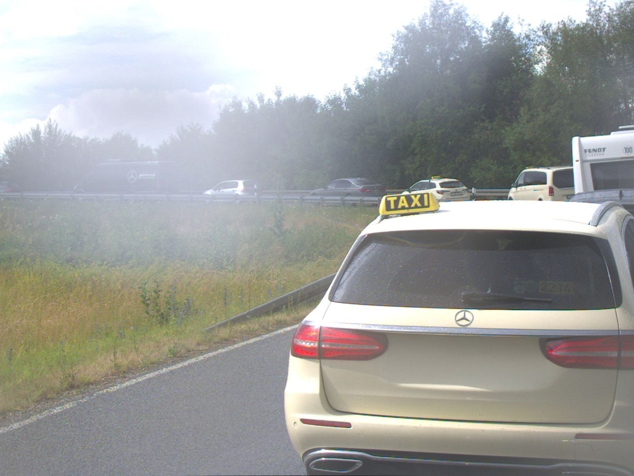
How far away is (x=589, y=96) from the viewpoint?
69.9 meters

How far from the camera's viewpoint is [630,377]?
548 cm

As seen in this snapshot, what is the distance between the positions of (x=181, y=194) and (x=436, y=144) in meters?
15.0

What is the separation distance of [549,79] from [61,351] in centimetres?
6108

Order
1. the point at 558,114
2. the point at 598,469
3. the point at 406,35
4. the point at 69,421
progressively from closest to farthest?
the point at 598,469 → the point at 69,421 → the point at 558,114 → the point at 406,35

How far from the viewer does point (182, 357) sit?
12.7 metres

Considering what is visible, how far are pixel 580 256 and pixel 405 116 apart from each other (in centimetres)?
7185

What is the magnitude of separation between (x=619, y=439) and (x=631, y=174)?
2827 centimetres

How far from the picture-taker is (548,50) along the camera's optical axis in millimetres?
79664

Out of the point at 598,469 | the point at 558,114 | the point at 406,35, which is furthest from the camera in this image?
the point at 406,35

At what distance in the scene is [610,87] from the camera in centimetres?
6947

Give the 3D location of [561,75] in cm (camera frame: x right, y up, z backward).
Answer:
(1305, 858, -7263)

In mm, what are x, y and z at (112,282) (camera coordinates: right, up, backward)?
(-3635, -779, -24090)

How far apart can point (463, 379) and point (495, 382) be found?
16cm

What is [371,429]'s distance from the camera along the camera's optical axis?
18.7 ft

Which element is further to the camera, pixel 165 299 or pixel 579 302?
pixel 165 299

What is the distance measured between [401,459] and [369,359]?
1.45 ft

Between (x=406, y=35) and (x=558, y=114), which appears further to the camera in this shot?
(x=406, y=35)

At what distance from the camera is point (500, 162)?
71.2 metres

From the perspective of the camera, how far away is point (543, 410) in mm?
5574

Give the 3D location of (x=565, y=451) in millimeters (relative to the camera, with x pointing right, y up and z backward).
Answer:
(1004, -856, -5512)

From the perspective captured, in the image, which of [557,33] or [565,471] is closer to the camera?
[565,471]

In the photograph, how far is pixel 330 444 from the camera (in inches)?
227
